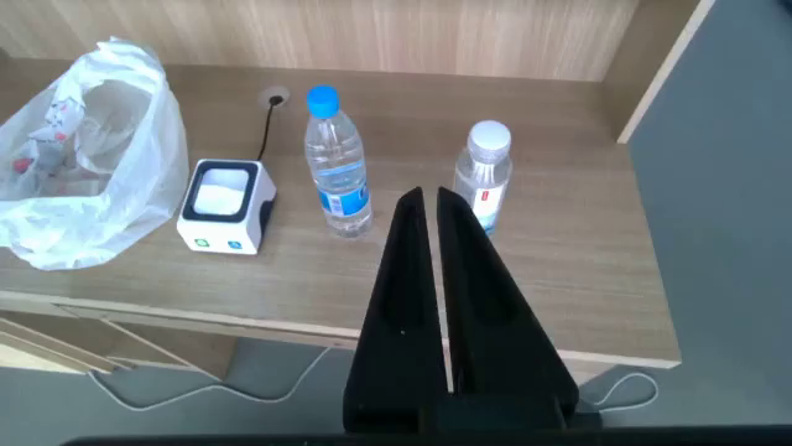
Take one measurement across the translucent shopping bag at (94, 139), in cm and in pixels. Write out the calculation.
Physical size ≈ 31.5 cm
Edge pixels: (94, 50), (94, 265)
Apparent size = 265 - 50 = 215 px
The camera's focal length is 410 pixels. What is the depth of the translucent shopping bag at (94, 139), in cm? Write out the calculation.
Depth = focal length · physical size / apparent size = 410 · 31.5 / 215 = 60.1 cm
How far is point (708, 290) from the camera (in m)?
1.269
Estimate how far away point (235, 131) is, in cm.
68.0
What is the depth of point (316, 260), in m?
0.555
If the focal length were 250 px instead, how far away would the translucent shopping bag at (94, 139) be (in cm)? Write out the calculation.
Depth = focal length · physical size / apparent size = 250 · 31.5 / 215 = 36.6 cm
